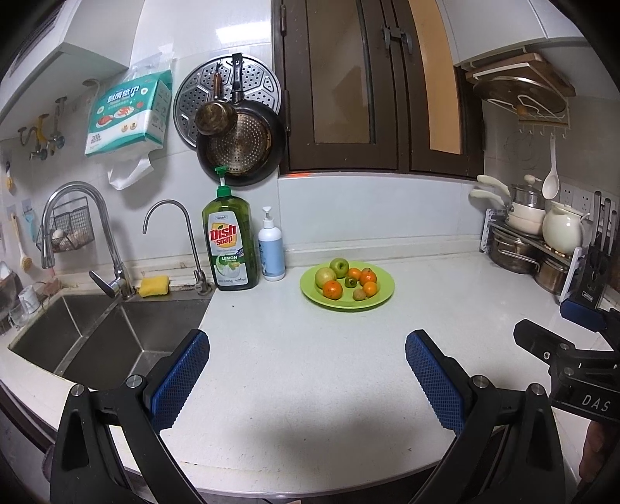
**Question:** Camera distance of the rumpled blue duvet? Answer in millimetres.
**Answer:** no rumpled blue duvet in this image

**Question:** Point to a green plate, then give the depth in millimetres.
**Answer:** 382,297, 483 millimetres

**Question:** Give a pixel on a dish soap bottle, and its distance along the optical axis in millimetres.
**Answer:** 231,248, 519 millimetres

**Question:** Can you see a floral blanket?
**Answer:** no

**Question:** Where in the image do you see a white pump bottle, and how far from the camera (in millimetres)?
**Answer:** 271,250, 568 millimetres

